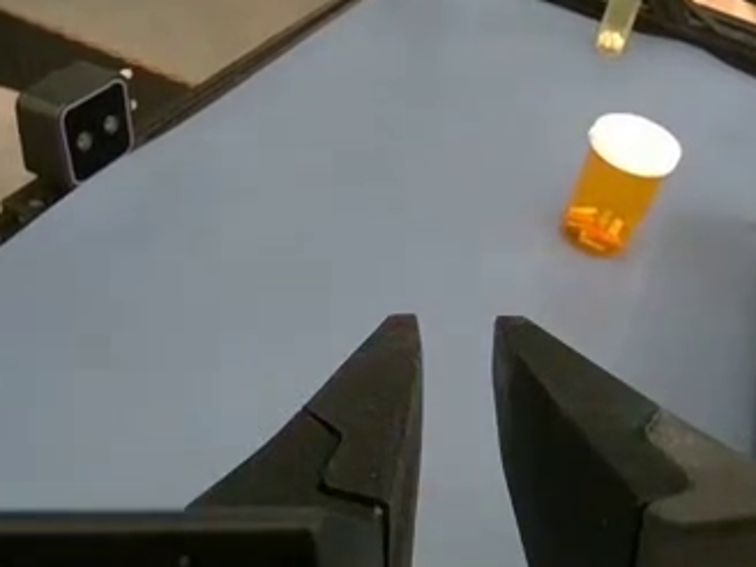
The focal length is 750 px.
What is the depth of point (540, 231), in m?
0.429
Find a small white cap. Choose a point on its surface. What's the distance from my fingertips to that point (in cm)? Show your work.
Where the fingertips would meet: at (476, 357), depth ≈ 10.9 cm
Small white cap: at (639, 148), depth ≈ 37.5 cm
Ahead = object depth − fingertip depth = 37.5 − 10.9 = 26.6 cm
Right of the fingertips ≈ 10.7 cm
Down from the fingertips ≈ -5.9 cm
Distance = √(ahead² + right² + down²) = √(26.6² + 10.7² + (-5.9)²) = 29.3 cm
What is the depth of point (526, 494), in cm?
8.9
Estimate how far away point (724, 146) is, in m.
0.530
